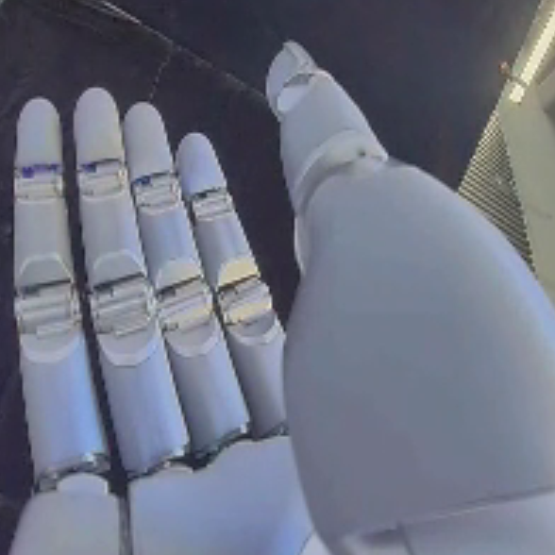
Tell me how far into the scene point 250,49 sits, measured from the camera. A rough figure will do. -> Approx. 0.86 metres
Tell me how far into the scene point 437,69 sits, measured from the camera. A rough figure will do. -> Approx. 0.91 metres
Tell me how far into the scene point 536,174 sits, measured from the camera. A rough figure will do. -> Approx. 1.92 metres
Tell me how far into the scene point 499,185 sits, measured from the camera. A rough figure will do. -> Approx. 1.62 metres
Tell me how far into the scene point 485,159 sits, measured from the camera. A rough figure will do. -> Approx. 1.64 metres
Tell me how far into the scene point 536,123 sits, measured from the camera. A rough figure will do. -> Approx. 2.27 metres
